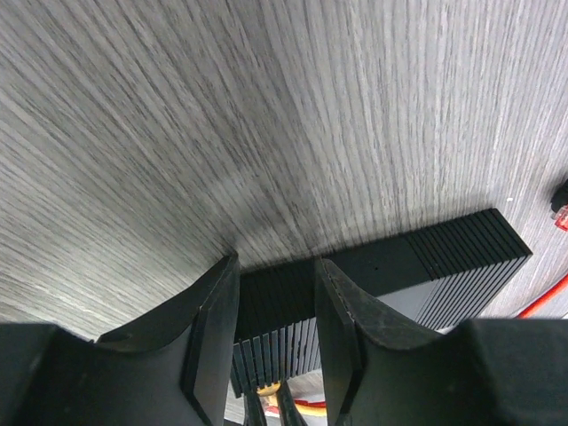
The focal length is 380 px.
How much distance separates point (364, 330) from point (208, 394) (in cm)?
3.8

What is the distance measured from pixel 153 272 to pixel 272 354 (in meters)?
0.062

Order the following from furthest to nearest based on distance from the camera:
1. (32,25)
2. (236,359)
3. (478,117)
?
1. (236,359)
2. (478,117)
3. (32,25)

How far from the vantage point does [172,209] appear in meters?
0.119

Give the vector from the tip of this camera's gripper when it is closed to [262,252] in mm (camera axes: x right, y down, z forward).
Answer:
(-4, -3, 2)

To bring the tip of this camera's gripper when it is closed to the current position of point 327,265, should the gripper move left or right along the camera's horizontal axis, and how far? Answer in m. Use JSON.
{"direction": "right", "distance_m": 0.018}

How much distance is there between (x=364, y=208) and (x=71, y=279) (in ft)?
0.354

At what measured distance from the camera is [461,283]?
0.553 feet

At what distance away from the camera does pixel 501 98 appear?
0.127 meters

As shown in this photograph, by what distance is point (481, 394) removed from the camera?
3.2cm

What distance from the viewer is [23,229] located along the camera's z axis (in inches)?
4.20

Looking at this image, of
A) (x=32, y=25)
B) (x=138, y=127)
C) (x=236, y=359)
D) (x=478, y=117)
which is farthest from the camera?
(x=236, y=359)

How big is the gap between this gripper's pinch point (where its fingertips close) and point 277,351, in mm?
42

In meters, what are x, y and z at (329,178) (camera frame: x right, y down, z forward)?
(0.015, -0.012, 0.131)

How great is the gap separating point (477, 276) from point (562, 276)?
0.637 ft

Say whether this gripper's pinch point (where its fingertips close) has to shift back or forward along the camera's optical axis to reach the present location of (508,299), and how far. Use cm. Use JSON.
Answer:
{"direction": "forward", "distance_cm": 15.5}

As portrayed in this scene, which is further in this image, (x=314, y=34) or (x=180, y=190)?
(x=180, y=190)

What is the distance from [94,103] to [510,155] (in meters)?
0.151

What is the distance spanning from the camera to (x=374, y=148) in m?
0.126

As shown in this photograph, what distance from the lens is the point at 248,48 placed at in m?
0.089

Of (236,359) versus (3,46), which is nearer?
(3,46)

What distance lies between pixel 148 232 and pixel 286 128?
55mm

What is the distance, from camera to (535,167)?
167 mm

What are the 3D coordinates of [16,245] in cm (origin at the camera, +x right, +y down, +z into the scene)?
(-7.8, 0.9, 11.0)

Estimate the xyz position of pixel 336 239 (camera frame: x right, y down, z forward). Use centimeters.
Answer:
(2.2, 1.1, 16.0)

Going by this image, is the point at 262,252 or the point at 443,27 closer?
the point at 443,27

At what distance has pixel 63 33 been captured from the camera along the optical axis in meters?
0.075
